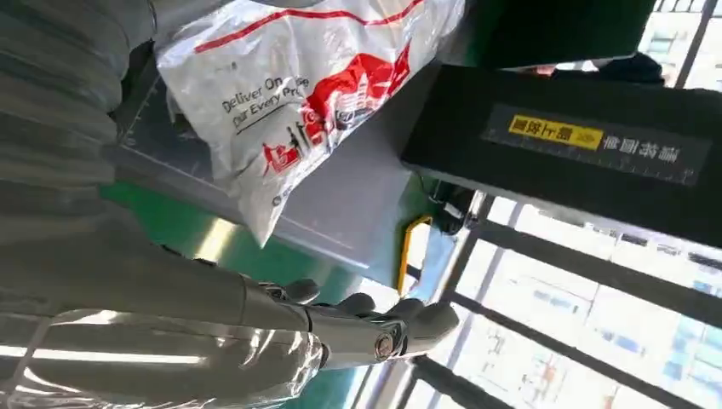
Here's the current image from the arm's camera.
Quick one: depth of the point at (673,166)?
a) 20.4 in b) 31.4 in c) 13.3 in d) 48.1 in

c

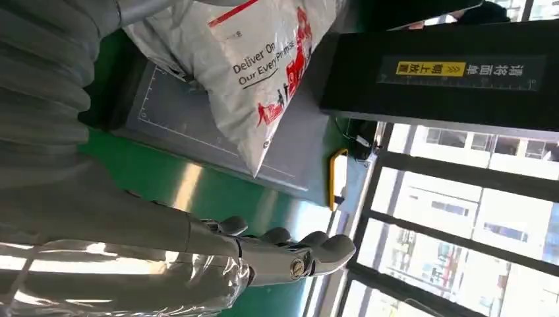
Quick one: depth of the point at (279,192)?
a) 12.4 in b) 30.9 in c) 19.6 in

c

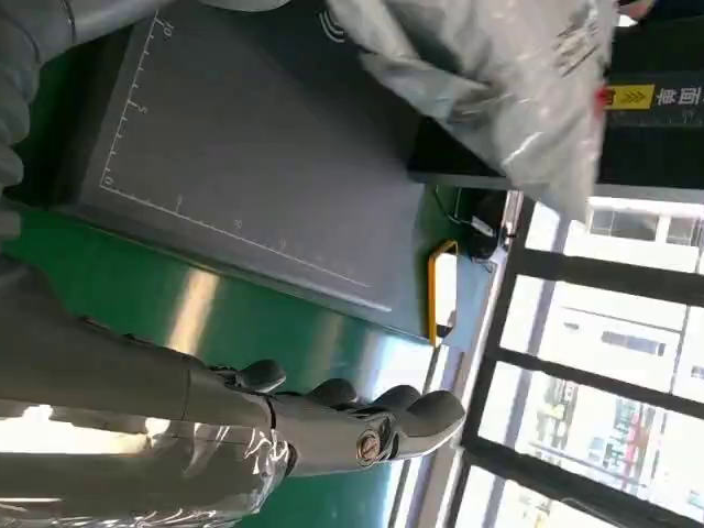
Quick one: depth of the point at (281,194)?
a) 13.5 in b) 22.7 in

a

